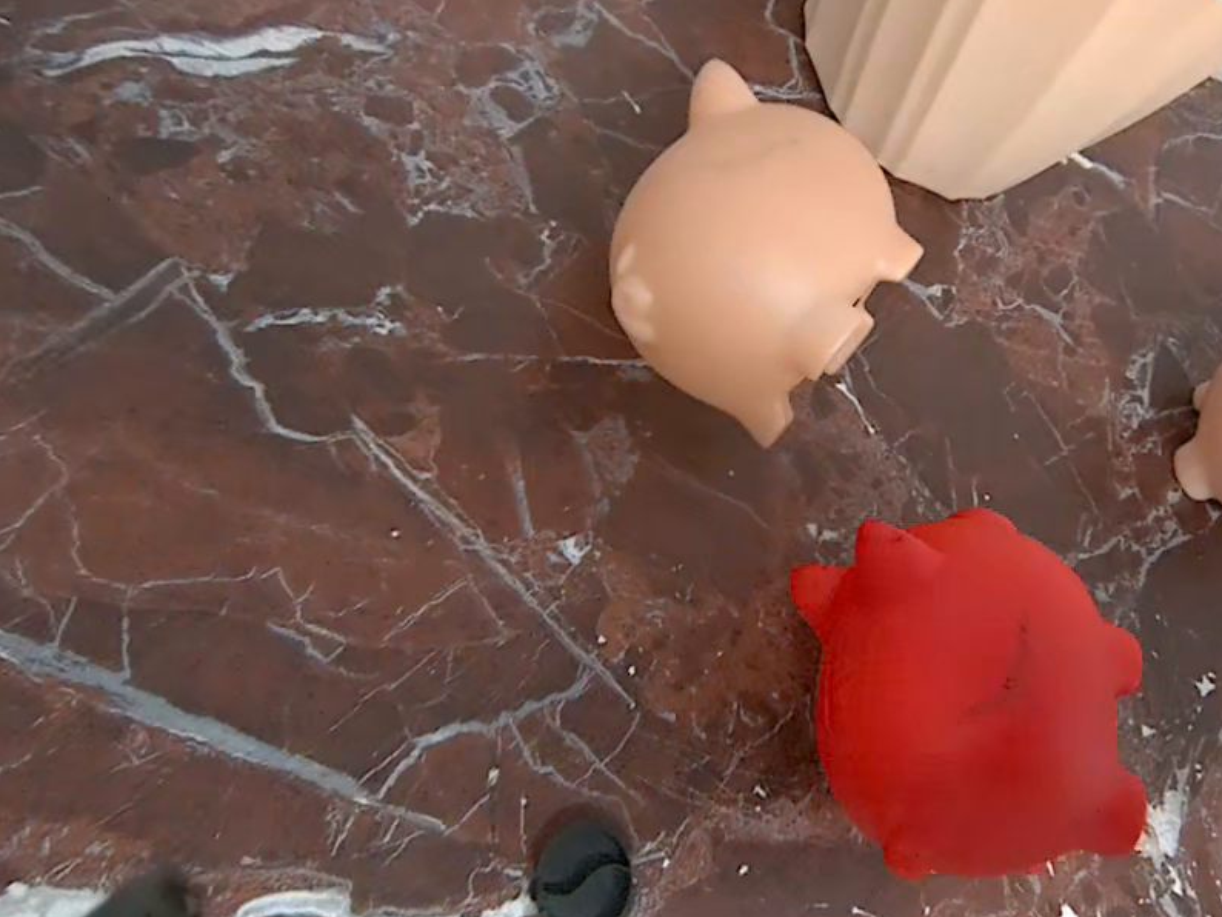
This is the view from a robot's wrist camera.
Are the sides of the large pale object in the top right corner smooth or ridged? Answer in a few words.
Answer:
They are ridged
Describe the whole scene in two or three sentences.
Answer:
Two rounded pig-shaped figures, one peach and one red, rest on a dark reddish-brown surface with white and grey veins. A large pale object is partly visible at the top right, and part of another peach item shows at the right edge. Dark rounded shapes appear along the bottom edge.
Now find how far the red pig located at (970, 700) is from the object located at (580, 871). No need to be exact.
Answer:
My estimate is 14 cm.
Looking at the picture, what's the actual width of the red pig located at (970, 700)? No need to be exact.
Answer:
11 cm or so.
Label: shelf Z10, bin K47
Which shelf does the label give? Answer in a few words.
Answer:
Shelf Z10
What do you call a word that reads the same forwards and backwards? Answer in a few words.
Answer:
A palindrome
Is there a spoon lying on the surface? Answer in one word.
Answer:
No
